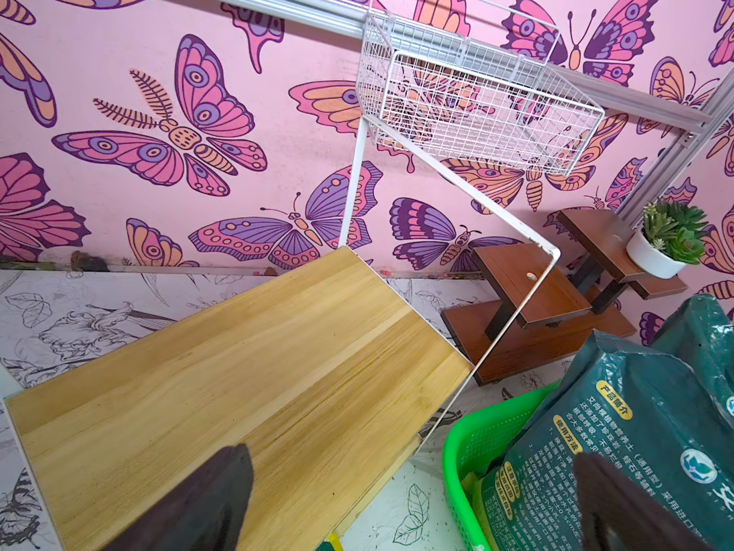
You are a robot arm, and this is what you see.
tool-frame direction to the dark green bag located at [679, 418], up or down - down
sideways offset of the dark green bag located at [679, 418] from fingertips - 18.2 cm right
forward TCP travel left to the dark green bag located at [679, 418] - 10.3 cm
